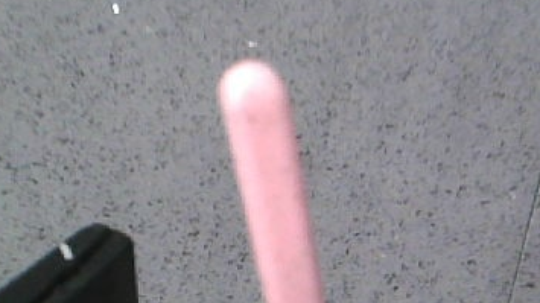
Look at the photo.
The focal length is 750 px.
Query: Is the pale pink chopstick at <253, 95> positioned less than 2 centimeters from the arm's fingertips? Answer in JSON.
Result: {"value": false}
